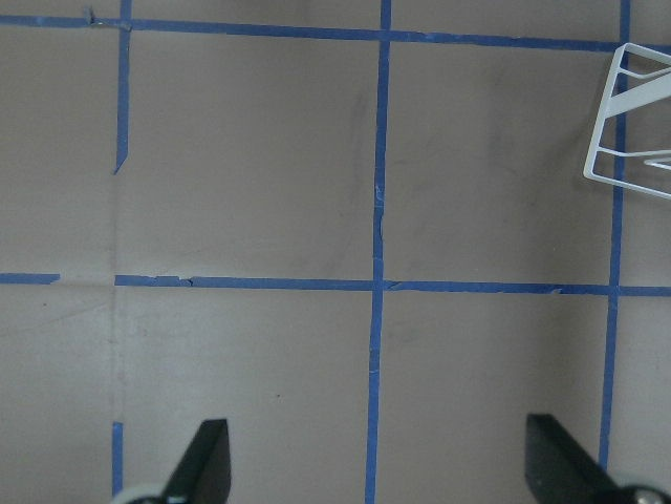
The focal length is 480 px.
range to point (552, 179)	48.2 cm
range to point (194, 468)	11.7 cm
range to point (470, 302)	48.3 cm
